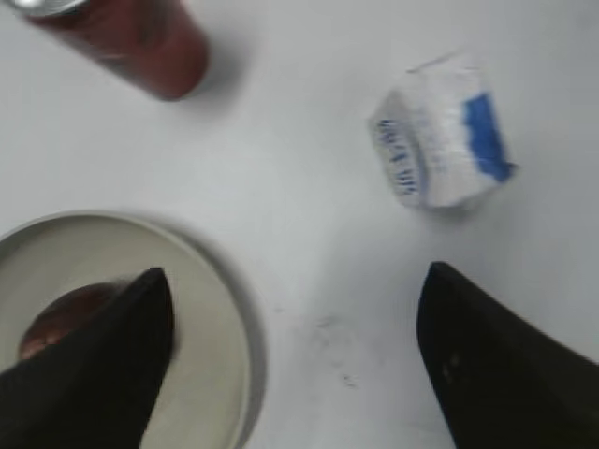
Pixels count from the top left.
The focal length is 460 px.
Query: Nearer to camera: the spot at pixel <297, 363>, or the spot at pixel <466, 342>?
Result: the spot at pixel <466, 342>
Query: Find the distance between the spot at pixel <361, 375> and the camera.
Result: 11.9 inches
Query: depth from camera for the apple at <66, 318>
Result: 10.5 inches
